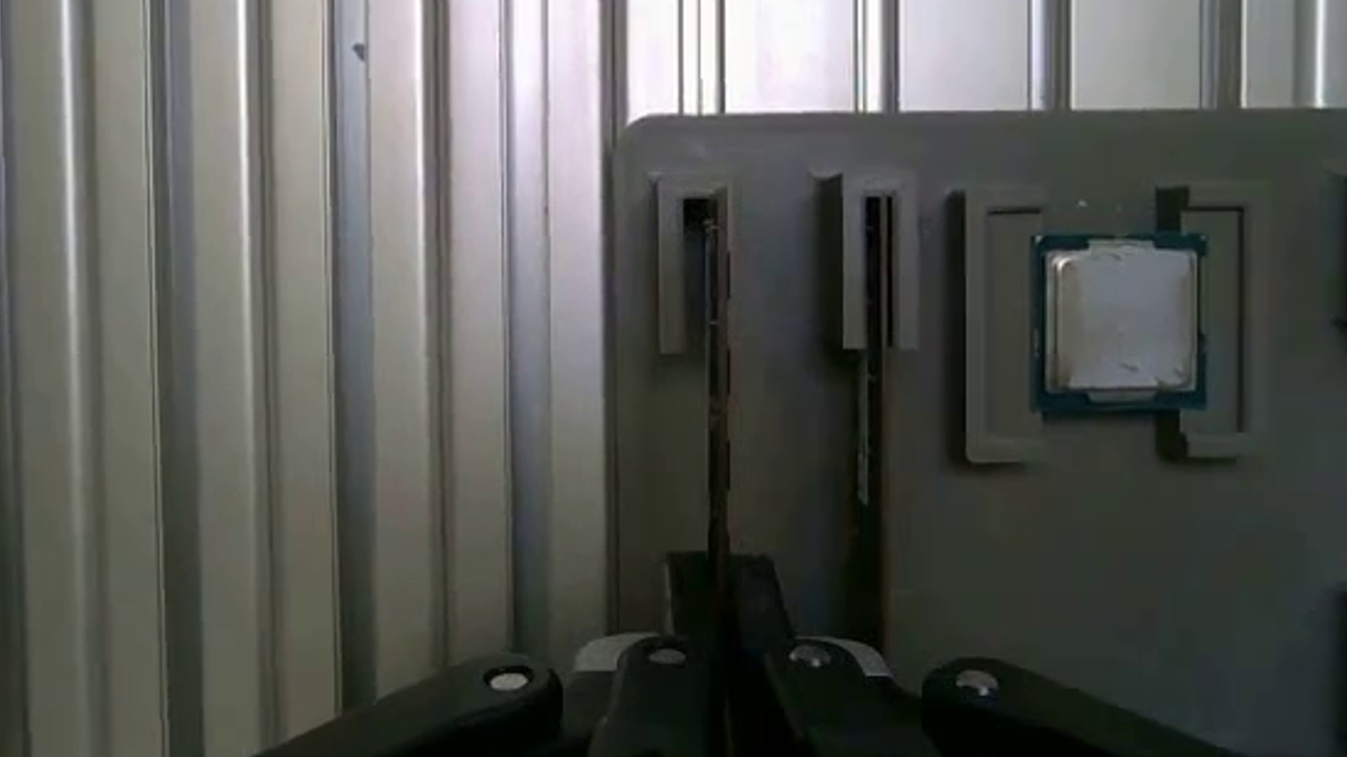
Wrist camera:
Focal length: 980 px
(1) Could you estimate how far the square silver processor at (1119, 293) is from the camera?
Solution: 200 mm
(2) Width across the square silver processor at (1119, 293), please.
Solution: 31 mm
